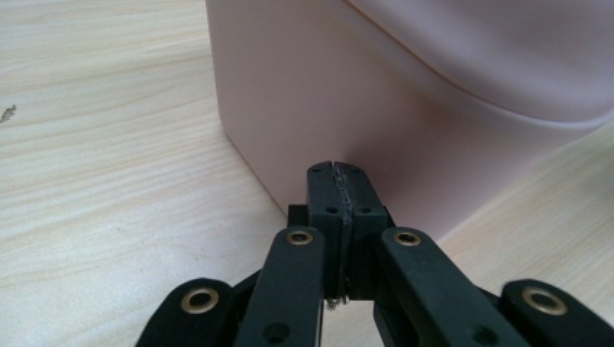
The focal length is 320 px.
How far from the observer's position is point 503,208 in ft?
0.68

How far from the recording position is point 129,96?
0.22m

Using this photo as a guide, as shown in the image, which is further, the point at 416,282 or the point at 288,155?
the point at 288,155

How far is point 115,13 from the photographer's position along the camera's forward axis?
275 mm

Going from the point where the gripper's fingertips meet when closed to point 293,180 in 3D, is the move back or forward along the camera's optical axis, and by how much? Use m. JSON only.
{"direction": "forward", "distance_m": 0.043}

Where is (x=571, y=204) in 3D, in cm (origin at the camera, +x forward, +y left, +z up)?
(21.9, -18.6, -2.2)

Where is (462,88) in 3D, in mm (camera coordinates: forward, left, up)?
(63, -31, 17)

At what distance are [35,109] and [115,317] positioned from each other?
0.499 ft

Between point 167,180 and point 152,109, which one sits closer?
point 167,180

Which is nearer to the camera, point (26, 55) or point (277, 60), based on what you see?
point (277, 60)

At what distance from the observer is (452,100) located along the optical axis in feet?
0.21

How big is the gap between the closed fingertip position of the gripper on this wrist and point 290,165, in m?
0.04

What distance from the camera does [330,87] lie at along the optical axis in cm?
8.8

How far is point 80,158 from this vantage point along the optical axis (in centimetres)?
18.5

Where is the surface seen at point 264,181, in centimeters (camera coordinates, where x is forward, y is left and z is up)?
(18.5, 2.5, -0.5)

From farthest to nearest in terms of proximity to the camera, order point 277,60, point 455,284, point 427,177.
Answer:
point 277,60, point 427,177, point 455,284

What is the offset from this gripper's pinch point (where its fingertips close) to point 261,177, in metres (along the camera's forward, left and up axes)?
(0.073, 0.037, 0.005)

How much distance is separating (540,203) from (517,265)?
0.06 metres

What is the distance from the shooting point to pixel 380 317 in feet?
0.25

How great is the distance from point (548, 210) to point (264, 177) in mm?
194

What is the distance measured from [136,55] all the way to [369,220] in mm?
249

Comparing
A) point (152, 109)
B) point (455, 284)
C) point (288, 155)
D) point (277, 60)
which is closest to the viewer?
point (455, 284)

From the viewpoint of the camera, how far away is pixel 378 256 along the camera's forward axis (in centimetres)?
7.5

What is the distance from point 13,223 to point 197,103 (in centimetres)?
12.3

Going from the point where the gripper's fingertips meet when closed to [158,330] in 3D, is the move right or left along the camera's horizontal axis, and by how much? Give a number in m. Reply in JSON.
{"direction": "left", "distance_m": 0.034}

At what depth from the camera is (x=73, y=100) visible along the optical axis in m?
0.21
